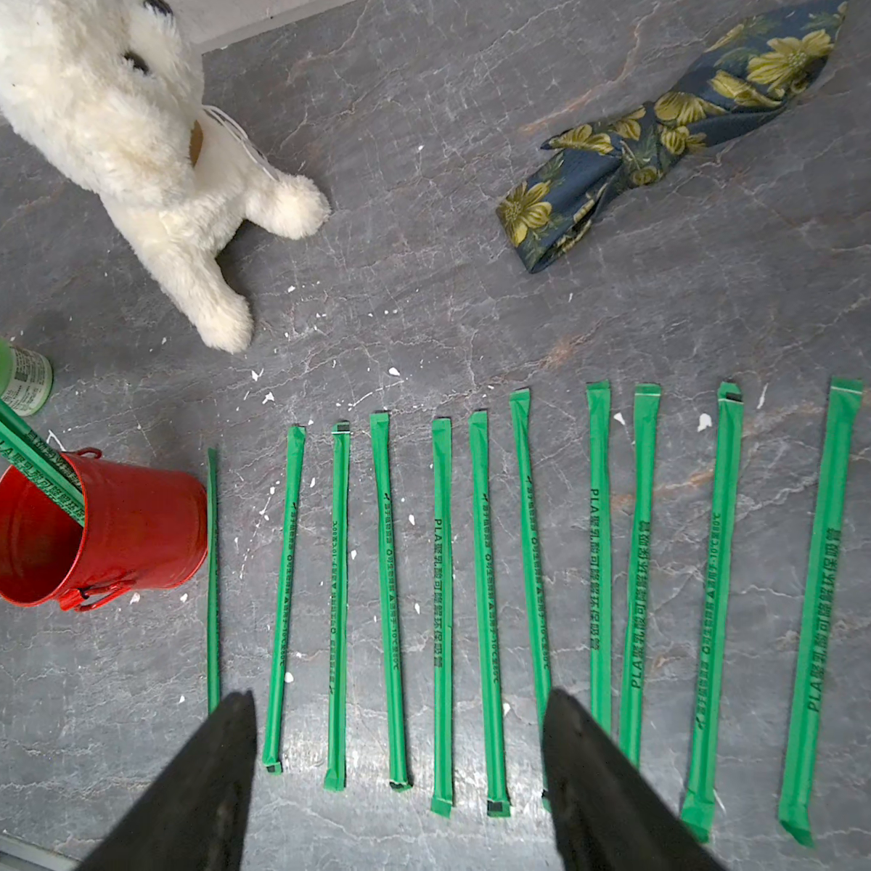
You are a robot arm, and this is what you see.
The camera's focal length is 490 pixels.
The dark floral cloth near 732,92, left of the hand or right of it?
right

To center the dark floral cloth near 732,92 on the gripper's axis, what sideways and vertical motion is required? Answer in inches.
right by 7.5 in / up by 5.1 in

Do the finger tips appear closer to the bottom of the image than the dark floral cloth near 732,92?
yes

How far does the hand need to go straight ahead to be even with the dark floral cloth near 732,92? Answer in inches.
11.0 in

